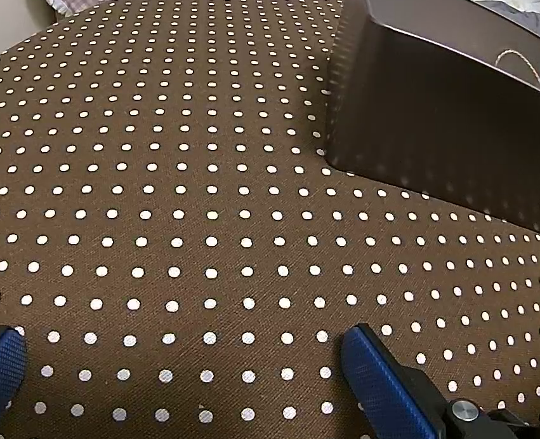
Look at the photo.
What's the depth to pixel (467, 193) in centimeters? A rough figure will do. 16
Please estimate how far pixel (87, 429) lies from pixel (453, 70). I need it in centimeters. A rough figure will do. 16
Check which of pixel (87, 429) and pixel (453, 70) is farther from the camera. pixel (453, 70)
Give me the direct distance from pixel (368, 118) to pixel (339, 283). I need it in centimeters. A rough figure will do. 6
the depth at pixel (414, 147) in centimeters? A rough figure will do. 15
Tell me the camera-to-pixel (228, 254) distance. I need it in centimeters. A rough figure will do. 13
